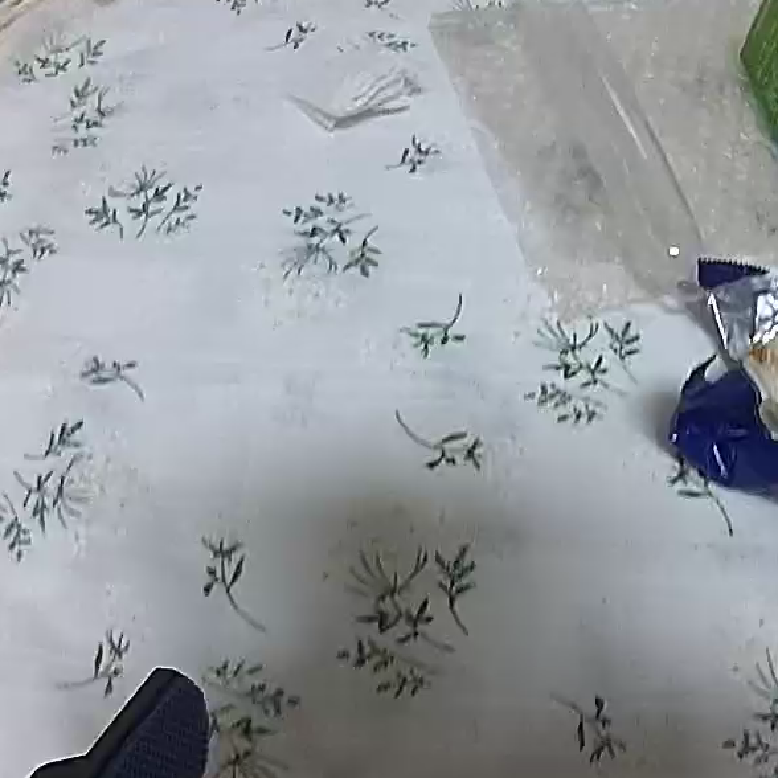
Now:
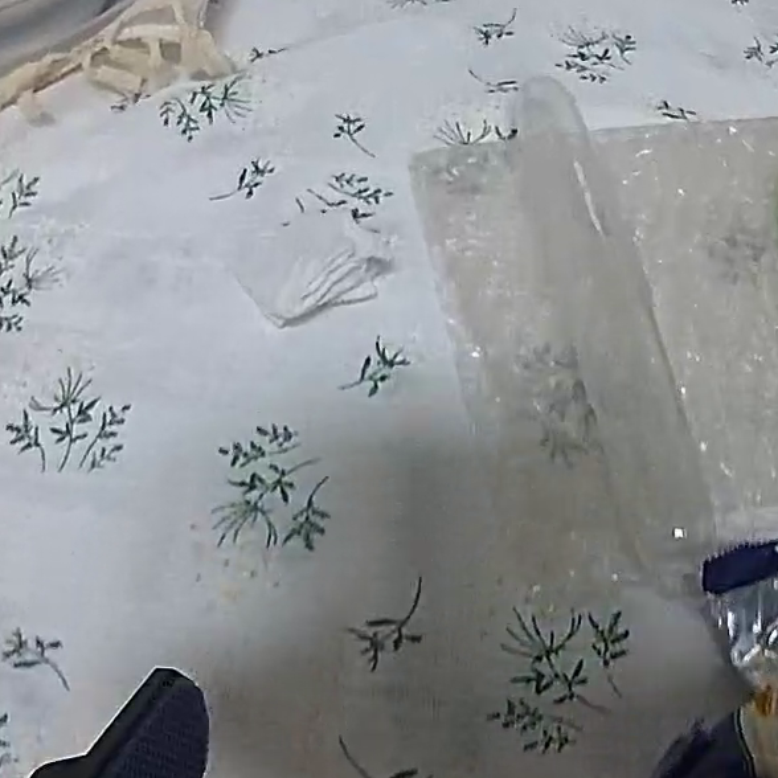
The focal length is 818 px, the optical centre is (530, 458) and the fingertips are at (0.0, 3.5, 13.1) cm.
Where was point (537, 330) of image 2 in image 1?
[545, 131]
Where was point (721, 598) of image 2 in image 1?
[715, 294]
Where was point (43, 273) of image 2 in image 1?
[114, 105]
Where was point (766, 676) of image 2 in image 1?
[760, 345]
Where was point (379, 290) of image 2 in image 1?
[411, 105]
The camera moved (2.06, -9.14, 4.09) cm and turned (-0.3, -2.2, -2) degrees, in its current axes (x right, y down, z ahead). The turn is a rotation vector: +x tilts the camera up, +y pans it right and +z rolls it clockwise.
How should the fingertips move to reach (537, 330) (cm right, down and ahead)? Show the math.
In image 1: (545, 131)
Lens distortion: too large to triangulate
Depth ≈ 27.4 cm
Right of the camera = (x − centre x) × depth / focal length = (537 − 530) × 27.4 / 818 = 0.2 cm
Down from the camera = (y − centre y) × depth / focal length = (330 − 458) × 27.4 / 818 = -4.3 cm
Offset = (right, down, depth) − fingertips = (0.2, -4.3, 27.4) − (0.0, 3.5, 13.1) = (0.2, -7.8, 14.3) cm
Between the fingers? no
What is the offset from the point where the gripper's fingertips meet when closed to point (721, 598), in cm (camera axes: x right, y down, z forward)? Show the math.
In image 1: (715, 294)
Lens distortion: small
Corrected for the turn = (715, 294) rotated by (0.3, 2.2, 2) degrees = (754, 295)
Shift in y = 295 − 598 = -303 px
Pixels from centre = 295 − 458 = -163 px
Depth = (focal length × move down − pixels from centre × move ahead) / shift = (818 × (-9.14) − (-163) × 4.09) / (-303) = (-7476.52 − (-666.67)) / (-303) = -6809.85 / (-303) = 22.5 cm
Right of the camera ≈ 5.4 cm
Down from the camera ≈ 4.0 cm
Offset = (right, down, depth) − fingertips = (5.4, 4.0, 22.5) − (0.0, 3.5, 13.1) = (5.4, 0.5, 9.4) cm
Between the fingers? no
